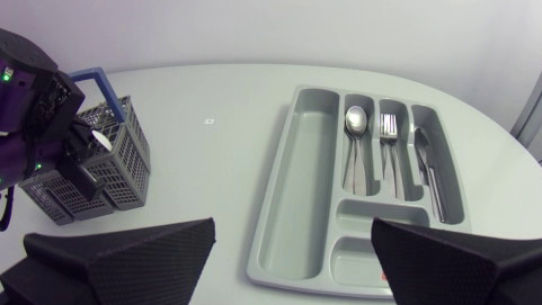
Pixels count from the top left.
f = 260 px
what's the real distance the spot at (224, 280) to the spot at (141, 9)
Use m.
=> 0.74 meters.
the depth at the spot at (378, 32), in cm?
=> 57 centimeters.
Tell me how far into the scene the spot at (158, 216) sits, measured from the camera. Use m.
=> 0.35 meters.
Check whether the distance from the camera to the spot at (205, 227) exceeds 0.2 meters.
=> No.
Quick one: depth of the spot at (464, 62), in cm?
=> 56 centimeters.
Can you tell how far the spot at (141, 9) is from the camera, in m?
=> 0.60 meters.
